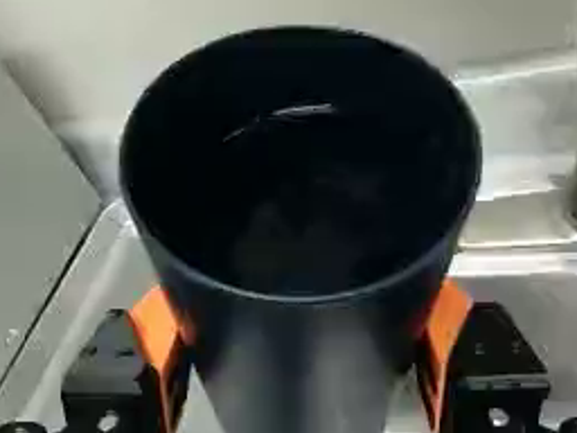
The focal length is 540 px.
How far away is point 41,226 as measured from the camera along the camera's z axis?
501 mm

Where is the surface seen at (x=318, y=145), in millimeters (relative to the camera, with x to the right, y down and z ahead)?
(8, -18, 138)

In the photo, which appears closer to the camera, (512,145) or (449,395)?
(449,395)

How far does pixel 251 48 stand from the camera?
0.121 metres

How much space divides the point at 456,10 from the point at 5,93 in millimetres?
390

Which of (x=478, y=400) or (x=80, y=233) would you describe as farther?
(x=80, y=233)

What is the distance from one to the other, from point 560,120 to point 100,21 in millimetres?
421

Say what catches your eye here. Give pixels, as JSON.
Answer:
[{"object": "dark blue cup", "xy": [314, 382]}]

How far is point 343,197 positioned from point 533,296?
13.59 inches

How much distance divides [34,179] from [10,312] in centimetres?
11.9

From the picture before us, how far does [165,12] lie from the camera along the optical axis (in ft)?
1.565

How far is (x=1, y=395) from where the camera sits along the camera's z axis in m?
0.452

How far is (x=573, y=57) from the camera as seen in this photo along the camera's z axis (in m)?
0.425

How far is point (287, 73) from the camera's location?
12.7cm

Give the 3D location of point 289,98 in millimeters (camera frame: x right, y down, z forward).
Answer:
(0, -29, 132)

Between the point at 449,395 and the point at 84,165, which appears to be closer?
the point at 449,395

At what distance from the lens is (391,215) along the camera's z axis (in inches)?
5.34

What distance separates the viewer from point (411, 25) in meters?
0.445
